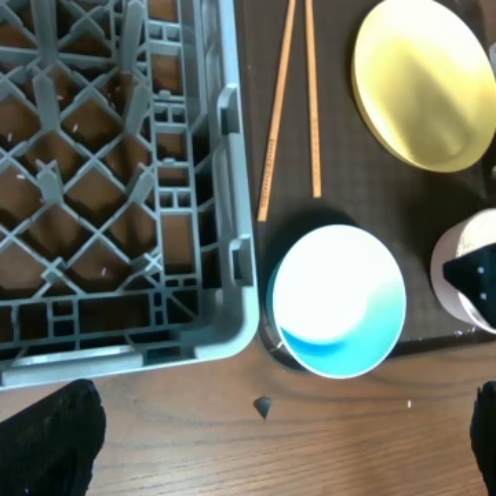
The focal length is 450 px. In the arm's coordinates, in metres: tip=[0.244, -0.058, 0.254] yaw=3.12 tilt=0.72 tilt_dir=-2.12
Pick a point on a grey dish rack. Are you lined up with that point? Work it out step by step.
Grey dish rack: at (132, 301)
Where the gripper would land if lowered straight down: (149, 347)
Offset right in the image ≈ -0.004 m
Offset up in the image ≈ 0.028 m
Image right, in the arm's axes = (cos(yaw), sin(yaw)) = (cos(3.12), sin(3.12)) = (-1.000, 0.022)
Image up, in the arm's axes = (-sin(yaw), cos(yaw)) = (-0.022, -1.000)
Move = offset right · image right + offset up · image up = -0.004 · (-1.000, 0.022) + 0.028 · (-0.022, -1.000) = (0.003, -0.028) m
New position = tip + move = (0.244, -0.058) + (0.003, -0.028) = (0.247, -0.086) m
Distance to move = √(0.003² + (-0.028)²) = 0.028 m
Lined up (within 0.02 m)? 0.028 ≥ 0.02, so no
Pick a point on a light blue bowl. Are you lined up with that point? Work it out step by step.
Light blue bowl: at (335, 291)
Where the gripper would land if lowered straight down: (149, 347)
Offset right in the image ≈ 0.168 m
Offset up in the image ≈ 0.042 m
Image right, in the arm's axes = (cos(yaw), sin(yaw)) = (cos(3.12), sin(3.12)) = (-1.000, 0.022)
Image up, in the arm's axes = (-sin(yaw), cos(yaw)) = (-0.022, -1.000)
Move = offset right · image right + offset up · image up = 0.168 · (-1.000, 0.022) + 0.042 · (-0.022, -1.000) = (-0.169, -0.038) m
New position = tip + move = (0.244, -0.058) + (-0.169, -0.038) = (0.075, -0.096) m
Distance to move = √((-0.169)² + (-0.038)²) = 0.173 m
Lined up (within 0.02 m)? 0.173 ≥ 0.02, so no
